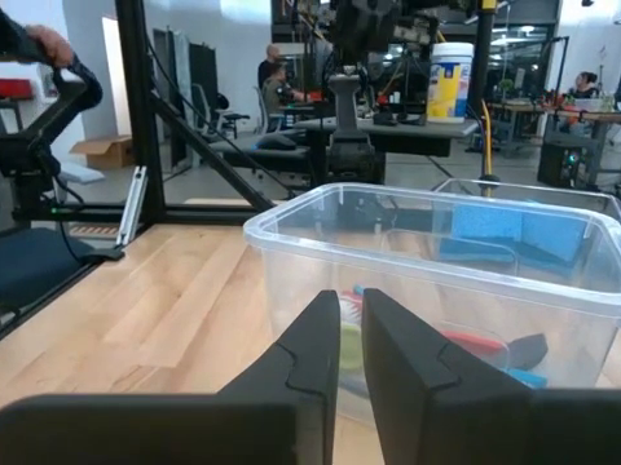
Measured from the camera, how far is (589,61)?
490.7cm

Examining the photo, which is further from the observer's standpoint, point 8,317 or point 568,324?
point 8,317

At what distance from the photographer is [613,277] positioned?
261 mm

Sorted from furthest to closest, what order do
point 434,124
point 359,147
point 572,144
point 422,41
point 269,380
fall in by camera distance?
point 572,144 > point 434,124 > point 359,147 > point 422,41 > point 269,380

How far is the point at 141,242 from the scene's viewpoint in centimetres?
69.8

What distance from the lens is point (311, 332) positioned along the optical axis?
0.078 m

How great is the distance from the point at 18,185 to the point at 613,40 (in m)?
6.001

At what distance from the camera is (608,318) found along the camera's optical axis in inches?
8.00

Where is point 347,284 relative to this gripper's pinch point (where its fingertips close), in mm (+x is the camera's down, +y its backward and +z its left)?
(14, -159, -13)

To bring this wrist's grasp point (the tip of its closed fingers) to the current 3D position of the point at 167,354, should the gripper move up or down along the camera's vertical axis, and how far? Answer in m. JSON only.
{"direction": "down", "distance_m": 0.100}

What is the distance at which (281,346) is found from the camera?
72 mm

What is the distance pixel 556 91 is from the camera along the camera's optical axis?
16.482 feet

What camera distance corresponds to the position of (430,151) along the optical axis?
1.038m

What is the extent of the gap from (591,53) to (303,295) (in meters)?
6.059

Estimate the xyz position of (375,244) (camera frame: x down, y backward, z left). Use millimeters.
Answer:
(13, -431, -67)

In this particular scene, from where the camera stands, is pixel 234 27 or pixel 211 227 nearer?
pixel 211 227

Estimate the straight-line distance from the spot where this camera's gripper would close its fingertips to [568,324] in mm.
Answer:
161

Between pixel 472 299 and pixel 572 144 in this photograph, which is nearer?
pixel 472 299

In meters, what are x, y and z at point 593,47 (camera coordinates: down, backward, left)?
(-2.180, -4.853, -3.322)

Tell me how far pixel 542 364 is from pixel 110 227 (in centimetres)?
77.7

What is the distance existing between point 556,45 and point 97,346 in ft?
20.197

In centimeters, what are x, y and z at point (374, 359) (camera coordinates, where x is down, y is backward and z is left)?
(2.8, -9.2, -1.4)

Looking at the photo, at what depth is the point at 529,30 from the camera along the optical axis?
5.174m

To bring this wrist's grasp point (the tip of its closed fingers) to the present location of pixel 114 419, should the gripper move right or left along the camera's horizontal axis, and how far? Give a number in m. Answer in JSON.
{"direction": "left", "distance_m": 0.027}

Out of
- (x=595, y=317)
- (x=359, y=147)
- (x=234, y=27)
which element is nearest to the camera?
(x=595, y=317)

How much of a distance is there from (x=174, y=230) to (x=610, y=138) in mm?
5366
